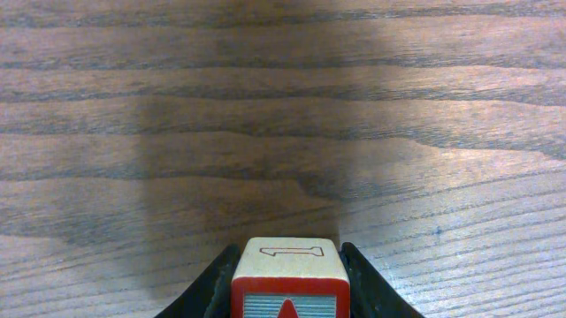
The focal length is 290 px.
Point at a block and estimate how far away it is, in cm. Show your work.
Position in the image: (289, 281)
Edges: (233, 277), (348, 277)
Span in pixels = 348 - 233 = 115 px
Actual span: about 2.8 cm
Distance = focal length * actual span / span in pixels = 290 * 2.8 / 115 = 7.1 cm
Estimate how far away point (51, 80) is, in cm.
8.9
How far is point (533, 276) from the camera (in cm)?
11.1
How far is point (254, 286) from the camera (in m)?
0.07
